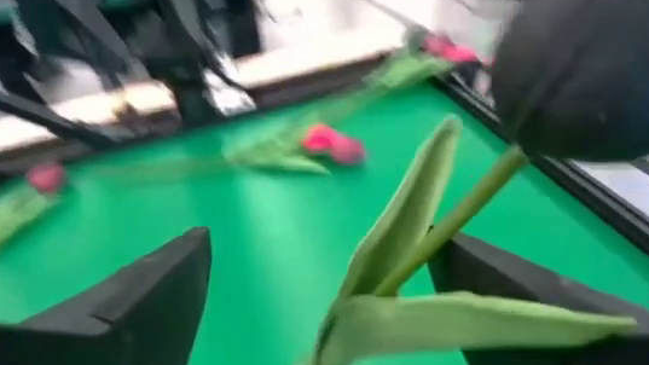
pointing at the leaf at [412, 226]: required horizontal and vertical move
2.2 cm to the right and 1.2 cm up, roughly.
